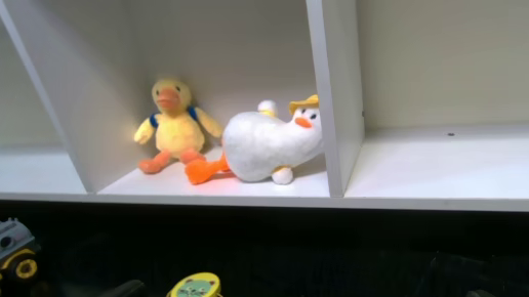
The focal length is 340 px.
Prompt: If you push the yellow plush duck at (169,126) sideways from its left side, as seen from the camera, does it move toward the gripper or away from the gripper?
Response: Toward the gripper.

Prompt: On a round trip from its current spot to the yellow plush duck at (169,126) and back, does the gripper's outbound leg head left in the camera view?
Response: Yes.

Prompt: Which answer, right or left, is the mistaken side of the gripper where the white plush goose at (272,144) sits in the camera view?
Response: Right.

Prompt: Is the gripper's right side, from the camera's view, the side facing the white plush goose at (272,144)?
Response: No.

